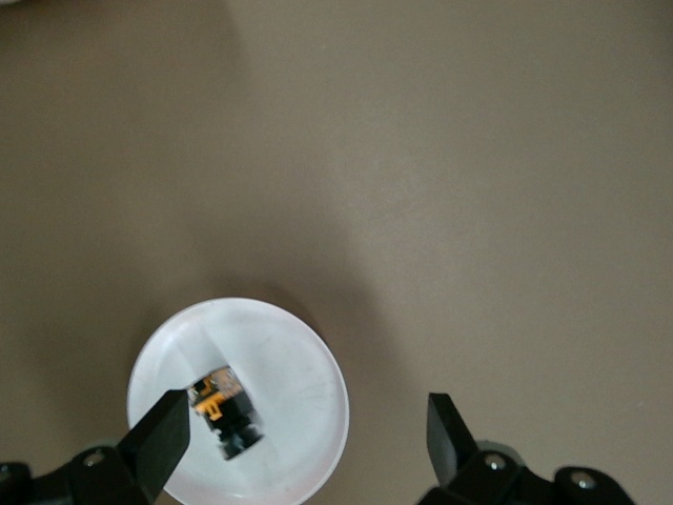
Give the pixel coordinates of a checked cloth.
Not found
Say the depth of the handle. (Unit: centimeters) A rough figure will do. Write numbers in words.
No handle in this image
what is distance between the spot at pixel [278, 315] and the spot at pixel [237, 187]
(Unit: centimeters) A rough figure will do. Write numbers in words.
Eleven centimetres
Distance between the spot at pixel [461, 16] and the spot at pixel [518, 407] please
(Unit: centimeters) A rough figure will do. Write numbers in words.
Thirty-three centimetres
I want to know how far the plate is from the camera. (Unit: centimeters) A rough figure will do. Write numbers in words.
Thirty-five centimetres
